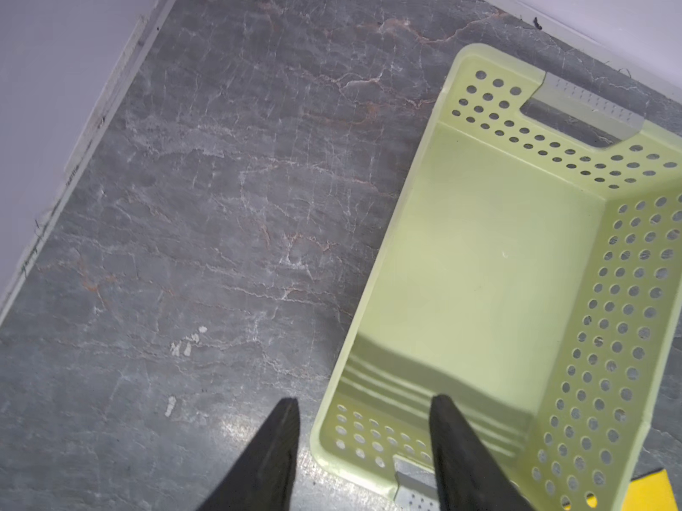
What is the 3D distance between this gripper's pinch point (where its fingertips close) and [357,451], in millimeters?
133

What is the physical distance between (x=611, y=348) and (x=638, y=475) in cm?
15.3

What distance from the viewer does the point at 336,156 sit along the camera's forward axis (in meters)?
0.283

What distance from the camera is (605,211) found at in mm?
270

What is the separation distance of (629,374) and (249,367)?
1.014 ft

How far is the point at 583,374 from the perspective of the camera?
235 millimetres

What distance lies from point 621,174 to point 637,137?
47 millimetres

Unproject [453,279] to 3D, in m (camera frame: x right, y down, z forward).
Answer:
(0.109, 0.022, 0.272)

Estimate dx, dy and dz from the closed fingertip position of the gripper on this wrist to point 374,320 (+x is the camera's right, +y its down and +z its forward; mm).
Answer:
(27, 8, 177)

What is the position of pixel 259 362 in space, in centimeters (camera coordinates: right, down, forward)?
(-7.4, 9.3, 27.4)

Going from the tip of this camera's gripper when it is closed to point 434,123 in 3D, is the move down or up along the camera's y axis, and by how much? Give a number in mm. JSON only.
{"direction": "up", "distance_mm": 138}

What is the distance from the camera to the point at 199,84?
291 mm

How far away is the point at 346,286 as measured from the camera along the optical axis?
27.6 centimetres

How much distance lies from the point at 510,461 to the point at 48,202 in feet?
1.610

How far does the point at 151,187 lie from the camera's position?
286mm

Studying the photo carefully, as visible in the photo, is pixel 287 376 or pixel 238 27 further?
pixel 238 27

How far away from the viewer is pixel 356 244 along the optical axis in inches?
10.94

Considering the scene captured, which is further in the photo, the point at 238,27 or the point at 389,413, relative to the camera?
the point at 238,27

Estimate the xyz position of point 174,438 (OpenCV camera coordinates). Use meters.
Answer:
(-0.149, 0.154, 0.271)

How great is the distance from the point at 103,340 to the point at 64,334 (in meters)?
0.036

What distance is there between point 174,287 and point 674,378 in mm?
495

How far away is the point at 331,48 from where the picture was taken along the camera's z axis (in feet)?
0.956

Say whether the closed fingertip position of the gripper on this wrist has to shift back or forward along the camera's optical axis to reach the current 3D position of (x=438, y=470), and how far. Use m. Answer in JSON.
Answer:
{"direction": "back", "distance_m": 0.026}

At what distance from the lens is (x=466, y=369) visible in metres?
0.268
